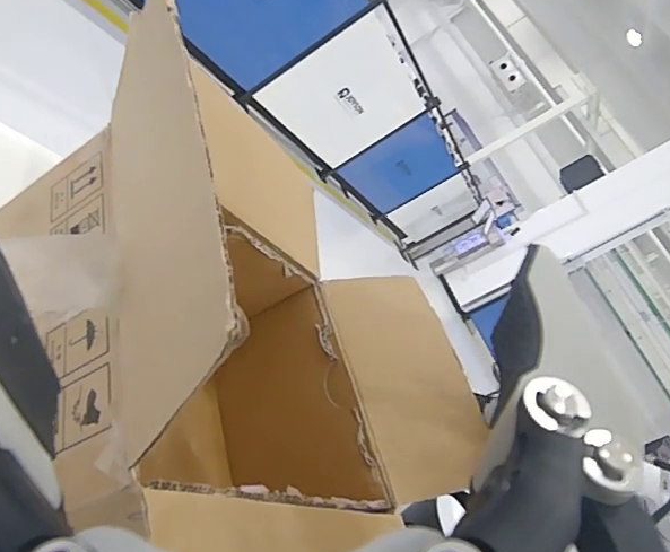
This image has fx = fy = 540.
What is the Euclidean distance between the point at <280, 282> and the point at <237, 60>, in m? Answer: approx. 2.766 m
need distance the point at <504, 57> to the point at <79, 193>
Use m. Answer: approx. 7.619 m
Say the depth of the point at <460, 68>. Use m. Answer: approx. 6.974 m
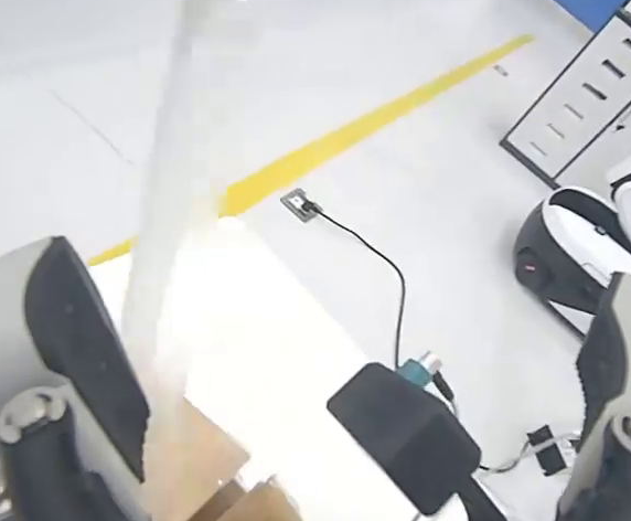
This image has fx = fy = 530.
What is the Euclidean distance between the point at <560, 319> and the point at <522, 299>, in m? Answer: approx. 0.190 m
need distance the point at <503, 298> to the point at <7, 72>
Use m. Answer: approx. 1.812 m
Say the depth of the point at <503, 298>. Use m. Answer: approx. 1.989 m
